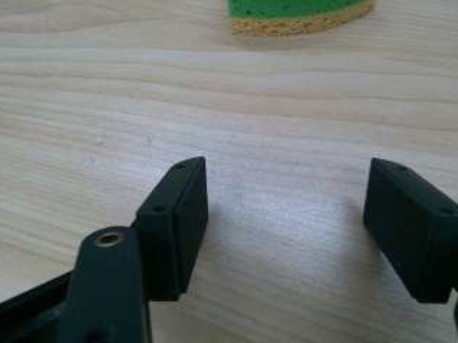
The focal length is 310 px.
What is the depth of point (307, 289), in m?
0.097
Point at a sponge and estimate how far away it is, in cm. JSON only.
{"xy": [264, 16], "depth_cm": 14.5}
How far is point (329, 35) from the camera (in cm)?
15.6
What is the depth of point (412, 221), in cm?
7.2
